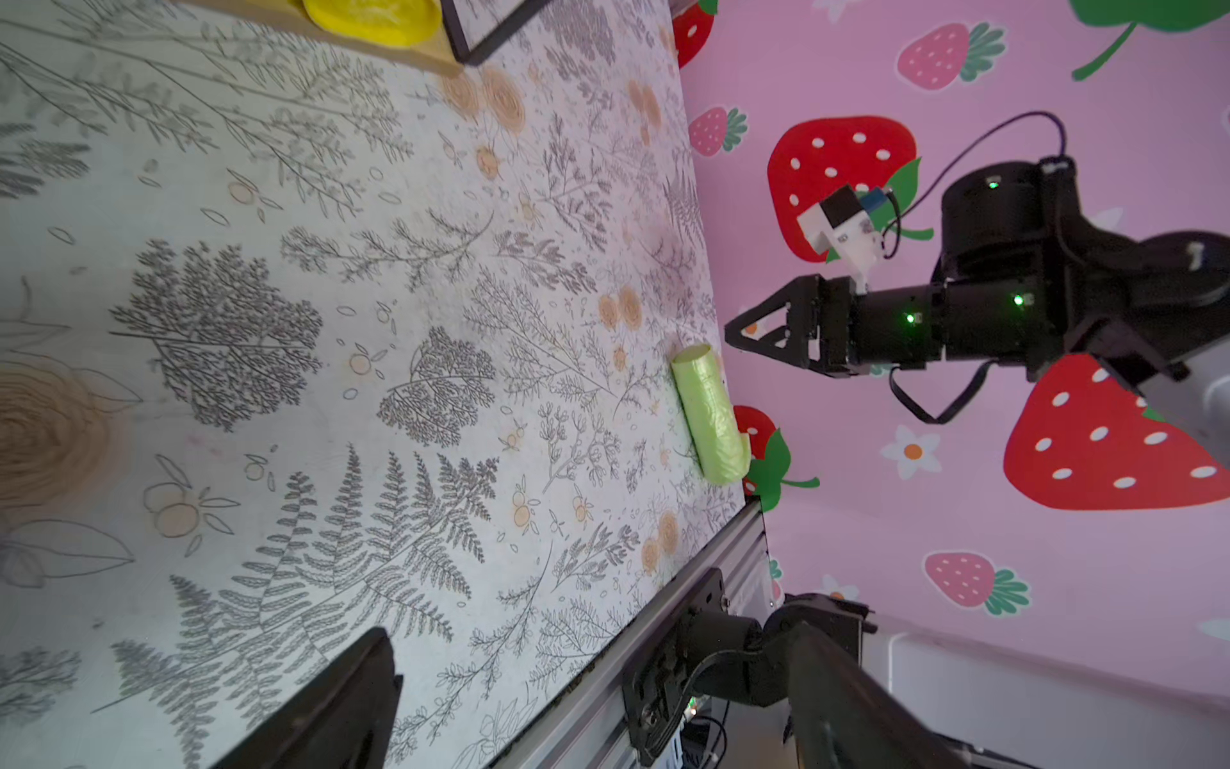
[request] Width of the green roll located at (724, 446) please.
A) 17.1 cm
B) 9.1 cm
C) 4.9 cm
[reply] C)
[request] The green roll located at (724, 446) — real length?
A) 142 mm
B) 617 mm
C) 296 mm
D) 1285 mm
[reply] A)
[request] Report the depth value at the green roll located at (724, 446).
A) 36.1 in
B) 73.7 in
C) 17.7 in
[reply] C)
